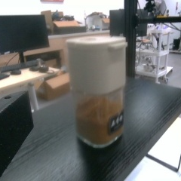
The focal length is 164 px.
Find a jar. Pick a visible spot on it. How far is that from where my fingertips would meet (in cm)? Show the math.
Where the fingertips would meet: at (110, 100), depth ~ 11.2 cm
Jar: at (97, 90), depth ~ 17.1 cm
Forward = object depth - fingertip depth = 17.1 - 11.2 = 5.9 cm
Right of the fingertips ~ -0.8 cm
Down from the fingertips ~ -0.6 cm
Distance = sqrt(forward**2 + right**2 + down**2) = sqrt(5.9**2 + (-0.8)**2 + (-0.6)**2) = 6.0 cm
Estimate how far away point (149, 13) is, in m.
1.257
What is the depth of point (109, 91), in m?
0.175
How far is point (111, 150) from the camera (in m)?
0.199
